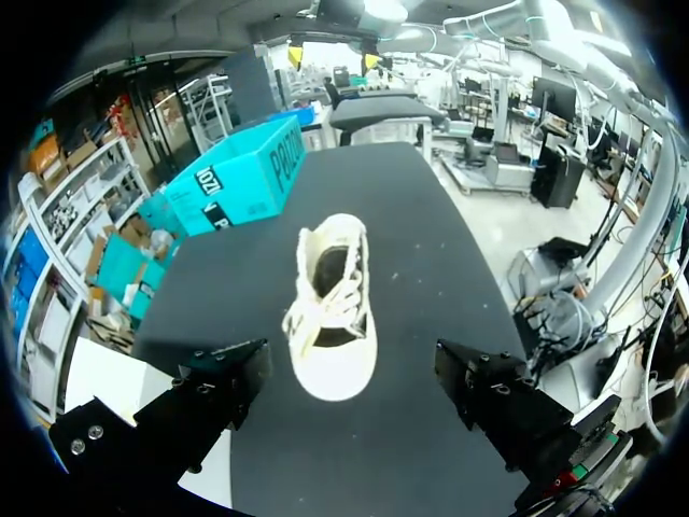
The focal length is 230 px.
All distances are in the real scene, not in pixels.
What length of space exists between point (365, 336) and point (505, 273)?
128.7cm

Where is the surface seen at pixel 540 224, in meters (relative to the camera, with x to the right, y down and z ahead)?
(1.580, -0.336, 1.382)

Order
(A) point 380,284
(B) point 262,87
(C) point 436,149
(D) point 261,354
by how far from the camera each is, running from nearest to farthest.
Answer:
(D) point 261,354 → (A) point 380,284 → (B) point 262,87 → (C) point 436,149

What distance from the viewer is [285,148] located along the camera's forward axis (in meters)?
0.531

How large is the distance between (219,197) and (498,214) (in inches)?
72.11

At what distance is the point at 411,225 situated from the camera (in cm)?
39.6

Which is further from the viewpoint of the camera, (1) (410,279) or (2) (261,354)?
(1) (410,279)

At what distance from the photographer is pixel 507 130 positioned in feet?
5.385

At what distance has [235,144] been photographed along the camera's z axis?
0.684 meters

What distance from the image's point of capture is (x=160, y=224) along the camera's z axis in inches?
64.27

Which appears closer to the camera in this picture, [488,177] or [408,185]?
[408,185]

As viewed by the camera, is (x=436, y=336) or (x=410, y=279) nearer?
(x=436, y=336)

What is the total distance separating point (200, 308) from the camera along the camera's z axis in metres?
0.329

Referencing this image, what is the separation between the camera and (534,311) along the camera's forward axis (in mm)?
763

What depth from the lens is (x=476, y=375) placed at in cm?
6.4

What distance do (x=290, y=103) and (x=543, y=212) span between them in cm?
243.6

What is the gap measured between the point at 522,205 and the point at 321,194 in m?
1.950

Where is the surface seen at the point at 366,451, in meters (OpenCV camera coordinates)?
(0.016, 0.191, 0.175)

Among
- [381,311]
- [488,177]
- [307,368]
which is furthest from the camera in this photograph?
[488,177]

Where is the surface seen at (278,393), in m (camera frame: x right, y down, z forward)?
(-0.085, 0.151, 0.228)

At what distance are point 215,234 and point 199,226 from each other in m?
0.058

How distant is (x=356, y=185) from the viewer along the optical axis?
1.712ft

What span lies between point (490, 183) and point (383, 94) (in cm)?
184.5
